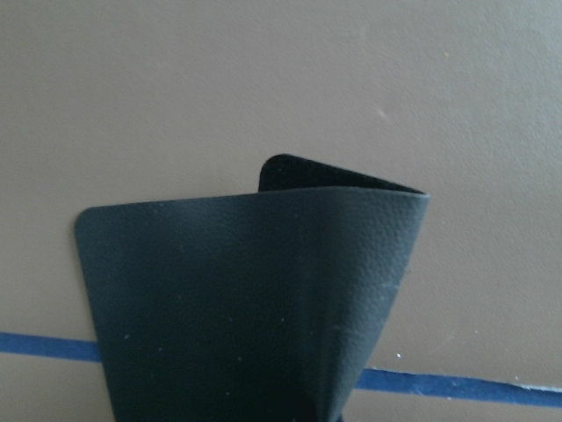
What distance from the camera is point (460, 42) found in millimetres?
152

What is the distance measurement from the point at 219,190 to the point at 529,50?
130 millimetres

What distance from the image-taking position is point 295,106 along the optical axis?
162 millimetres

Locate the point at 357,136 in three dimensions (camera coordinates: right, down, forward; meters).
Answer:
(0.030, -0.029, 0.161)

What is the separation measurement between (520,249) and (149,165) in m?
0.15

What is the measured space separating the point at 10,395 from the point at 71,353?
42mm

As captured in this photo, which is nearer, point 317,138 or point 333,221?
point 333,221

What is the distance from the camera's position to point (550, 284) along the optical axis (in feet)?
0.54

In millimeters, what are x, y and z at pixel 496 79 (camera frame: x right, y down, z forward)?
(81, -49, 153)

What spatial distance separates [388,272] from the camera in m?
0.14

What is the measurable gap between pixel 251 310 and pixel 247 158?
61 mm

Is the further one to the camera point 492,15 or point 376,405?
point 376,405

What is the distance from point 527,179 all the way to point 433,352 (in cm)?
8.0

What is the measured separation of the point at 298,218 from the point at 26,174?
0.408ft

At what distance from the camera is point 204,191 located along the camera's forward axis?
0.17 meters

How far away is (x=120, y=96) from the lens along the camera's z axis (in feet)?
0.55

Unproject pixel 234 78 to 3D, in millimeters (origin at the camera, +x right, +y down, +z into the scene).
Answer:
(-19, -52, 162)

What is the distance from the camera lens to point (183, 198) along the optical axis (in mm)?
172

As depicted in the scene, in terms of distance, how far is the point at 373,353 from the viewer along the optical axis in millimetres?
175

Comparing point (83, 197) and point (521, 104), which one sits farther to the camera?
point (83, 197)

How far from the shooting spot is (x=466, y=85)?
0.15 m
